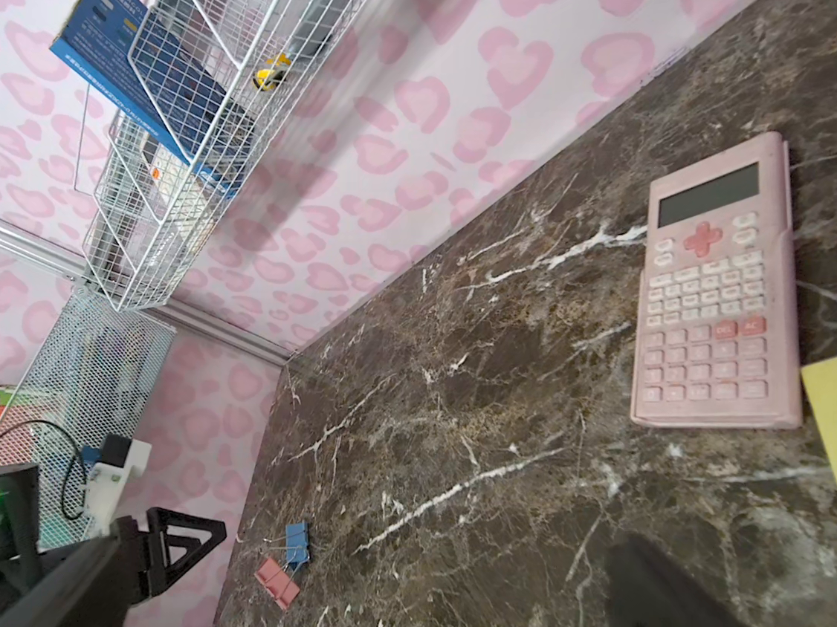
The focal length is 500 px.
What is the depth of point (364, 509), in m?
0.536
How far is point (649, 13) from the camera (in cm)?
41.8
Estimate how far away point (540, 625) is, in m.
0.312
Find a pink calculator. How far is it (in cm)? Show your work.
Location: (717, 328)
Edges: (716, 154), (716, 426)
Size in pixels = 426 − 154 = 272 px
True size ≈ 16.2 cm
Depth = focal length × true size / size in pixels = 500 × 16.2 / 272 = 29.8 cm
